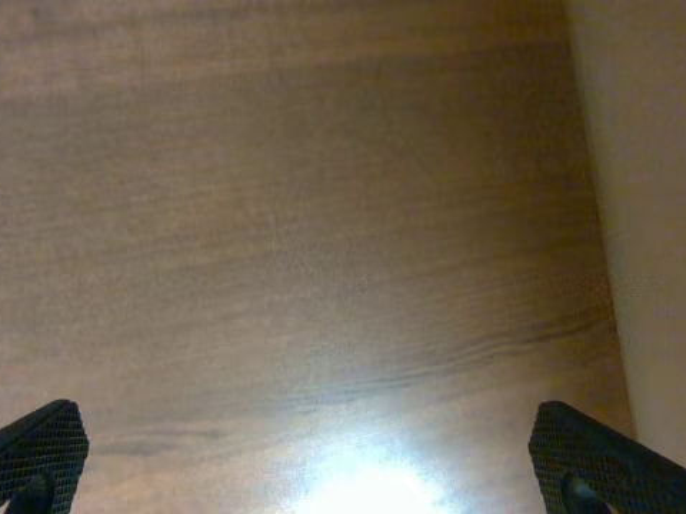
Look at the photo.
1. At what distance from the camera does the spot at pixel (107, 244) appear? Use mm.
329 millimetres.
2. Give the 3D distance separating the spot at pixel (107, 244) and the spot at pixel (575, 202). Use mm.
407 millimetres.
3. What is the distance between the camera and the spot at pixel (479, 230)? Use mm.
416 millimetres.
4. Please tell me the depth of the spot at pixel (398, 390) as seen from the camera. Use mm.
392 millimetres.
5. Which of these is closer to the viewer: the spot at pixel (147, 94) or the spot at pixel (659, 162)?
The spot at pixel (147, 94).
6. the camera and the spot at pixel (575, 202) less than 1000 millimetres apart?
Yes.
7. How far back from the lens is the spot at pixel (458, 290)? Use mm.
409 millimetres.
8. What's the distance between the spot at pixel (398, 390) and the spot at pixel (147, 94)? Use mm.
308 millimetres.
